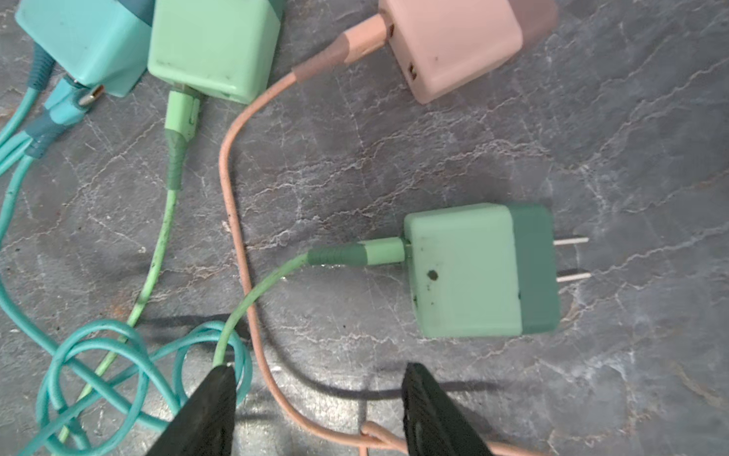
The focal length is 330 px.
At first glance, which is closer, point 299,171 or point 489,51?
point 489,51

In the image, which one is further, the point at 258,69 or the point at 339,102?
the point at 339,102

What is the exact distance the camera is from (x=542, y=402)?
0.155 meters

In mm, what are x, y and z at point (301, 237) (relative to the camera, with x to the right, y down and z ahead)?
(-28, 3, 143)

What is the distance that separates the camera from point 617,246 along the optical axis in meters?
0.149

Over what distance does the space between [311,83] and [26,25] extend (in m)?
0.112

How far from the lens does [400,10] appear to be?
0.112m

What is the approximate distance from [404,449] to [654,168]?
14.2 centimetres

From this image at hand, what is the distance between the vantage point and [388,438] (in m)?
0.136

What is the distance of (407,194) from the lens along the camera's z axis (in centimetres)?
14.3

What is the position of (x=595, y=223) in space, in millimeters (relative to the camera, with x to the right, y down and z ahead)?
(92, -2, 148)

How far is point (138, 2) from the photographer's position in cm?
10.6

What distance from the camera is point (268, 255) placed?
14.3 centimetres

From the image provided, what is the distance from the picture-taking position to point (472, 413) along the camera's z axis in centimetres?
15.4

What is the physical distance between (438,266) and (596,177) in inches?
3.07

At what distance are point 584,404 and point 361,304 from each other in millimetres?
99

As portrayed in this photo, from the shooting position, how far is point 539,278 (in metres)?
0.121

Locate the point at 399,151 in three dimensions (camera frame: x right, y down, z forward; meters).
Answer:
(0.014, -0.030, 0.141)

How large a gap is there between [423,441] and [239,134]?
0.121 m

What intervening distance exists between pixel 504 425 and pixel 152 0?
0.212 meters
